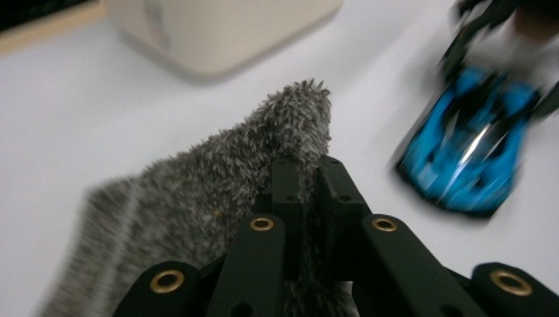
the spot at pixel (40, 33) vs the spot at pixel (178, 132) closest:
The spot at pixel (178, 132)
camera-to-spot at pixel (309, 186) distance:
3.7 inches
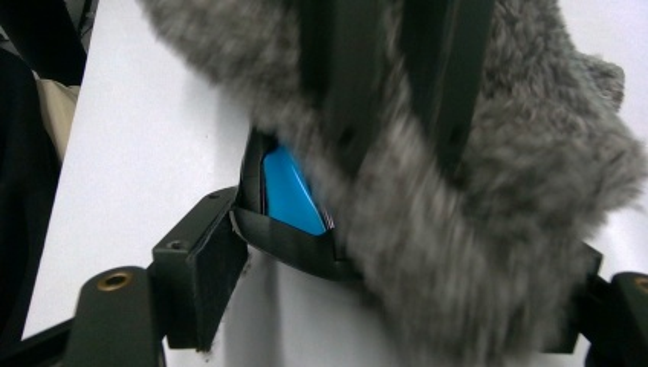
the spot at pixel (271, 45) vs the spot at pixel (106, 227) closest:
The spot at pixel (271, 45)
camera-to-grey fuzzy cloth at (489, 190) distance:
2.4 inches
